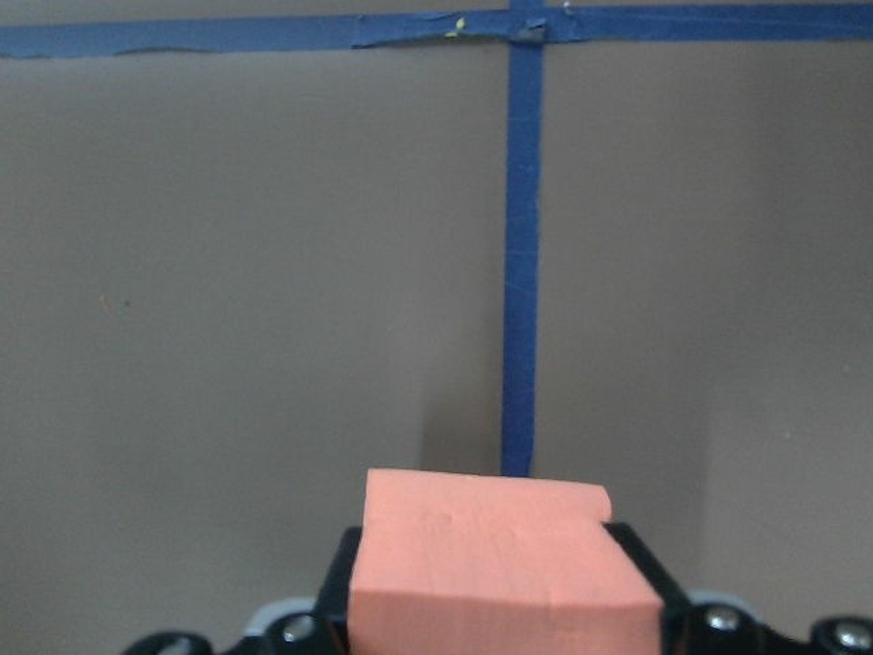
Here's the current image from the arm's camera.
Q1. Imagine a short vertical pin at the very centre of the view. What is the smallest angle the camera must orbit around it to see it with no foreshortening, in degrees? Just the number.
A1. 82

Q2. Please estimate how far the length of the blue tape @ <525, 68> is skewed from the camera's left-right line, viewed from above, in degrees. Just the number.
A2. 90

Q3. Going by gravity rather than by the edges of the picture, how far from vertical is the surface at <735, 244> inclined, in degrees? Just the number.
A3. 90

